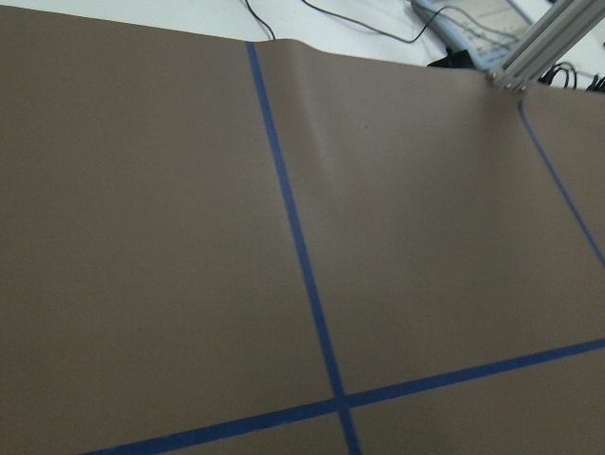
Input: From where this photo was taken, how far away is the spot at x=577, y=289? Tell me briefly.
Output: The spot at x=577, y=289 sits about 42.1cm away.
Input: please estimate depth for the spot at x=232, y=361
Tell me briefly.
Output: Roughly 31.1cm.
Input: What's the distance to the spot at x=160, y=156 from the camera position? Tell me briefly.
Output: Roughly 36.7cm.
Input: I'm trying to tell which is farther from the camera, the spot at x=221, y=133 or the spot at x=319, y=399. Tell me briefly.
Output: The spot at x=221, y=133, it's more distant.
